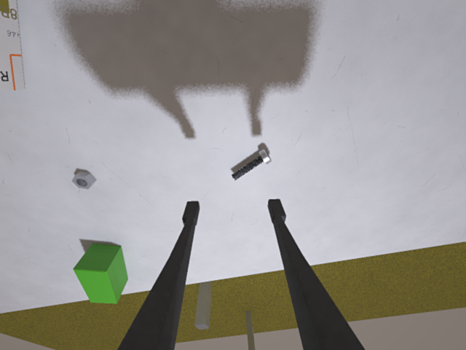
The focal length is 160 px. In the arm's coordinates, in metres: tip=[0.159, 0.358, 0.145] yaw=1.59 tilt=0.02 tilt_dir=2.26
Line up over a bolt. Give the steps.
Bolt: at (253, 164)
Where the gripper would land: (231, 161)
Gap right in the picture ≈ 0.022 m
Gap up in the picture ≈ 0.002 m
Picture right, in the arm's axes = (cos(yaw), sin(yaw)) = (cos(1.59), sin(1.59)) = (-0.019, 1.000)
Picture up, in the arm's axes = (-sin(yaw), cos(yaw)) = (-1.000, -0.019)
Move = gap right × picture right + gap up × picture up = 0.022 × (-0.019, 1.000) + 0.002 × (-1.000, -0.019) = (-0.002, 0.022) m
New position = tip + move = (0.159, 0.358) + (-0.002, 0.022) = (0.157, 0.380) m
Distance to move = √((-0.002)² + 0.022²) = 0.022 m
Lined up already (within 0.02 m)? 0.022 ≥ 0.02, so no
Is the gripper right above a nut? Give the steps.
Nut: at (83, 183)
Where the gripper would land: (231, 161)
Gap right in the picture ≈ -0.160 m
Gap up in the picture ≈ -0.018 m
Picture right, in the arm's axes = (cos(yaw), sin(yaw)) = (cos(1.59), sin(1.59)) = (-0.019, 1.000)
Picture up, in the arm's axes = (-sin(yaw), cos(yaw)) = (-1.000, -0.019)
Move = gap right × picture right + gap up × picture up = -0.160 × (-0.019, 1.000) + (-0.018) × (-1.000, -0.019) = (0.021, -0.160) m
New position = tip + move = (0.159, 0.358) + (0.021, -0.160) = (0.180, 0.198) m
Distance to move = √(0.021² + (-0.160)²) = 0.161 m
Lined up (within 0.02 m)? 0.161 ≥ 0.02, so no
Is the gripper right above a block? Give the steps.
Block: at (102, 273)
Where the gripper would land: (231, 161)
Gap right in the picture ≈ -0.172 m
Gap up in the picture ≈ -0.137 m
Picture right, in the arm's axes = (cos(yaw), sin(yaw)) = (cos(1.59), sin(1.59)) = (-0.019, 1.000)
Picture up, in the arm's axes = (-sin(yaw), cos(yaw)) = (-1.000, -0.019)
Move = gap right × picture right + gap up × picture up = -0.172 × (-0.019, 1.000) + (-0.137) × (-1.000, -0.019) = (0.140, -0.169) m
New position = tip + move = (0.159, 0.358) + (0.140, -0.169) = (0.299, 0.189) m
Distance to move = √(0.140² + (-0.169)²) = 0.219 m
Lined up (within 0.02 m)? 0.219 ≥ 0.02, so no
